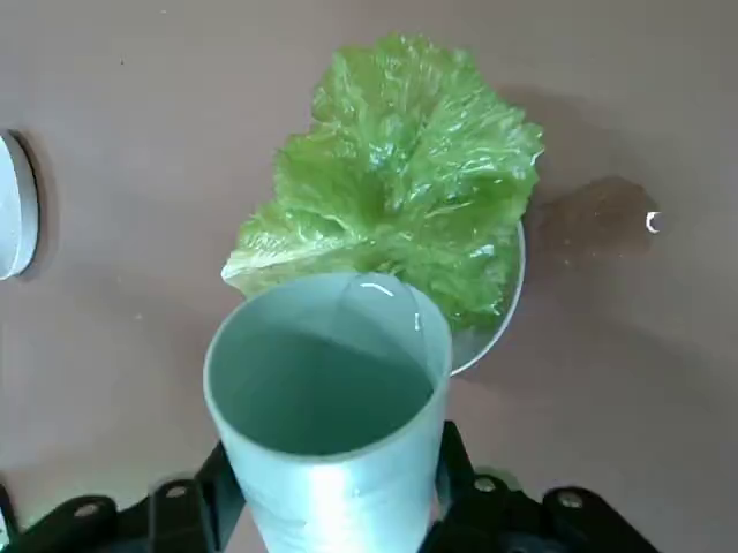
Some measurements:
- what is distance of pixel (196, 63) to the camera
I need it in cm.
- 33.0 centimeters.
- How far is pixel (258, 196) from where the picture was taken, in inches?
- 12.2 inches.
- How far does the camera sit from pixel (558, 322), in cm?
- 21.2 centimeters.
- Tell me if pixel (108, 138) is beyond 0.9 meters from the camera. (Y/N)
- N.
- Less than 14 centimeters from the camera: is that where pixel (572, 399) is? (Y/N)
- N.
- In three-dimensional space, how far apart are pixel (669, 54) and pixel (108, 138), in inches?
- 16.8 inches.
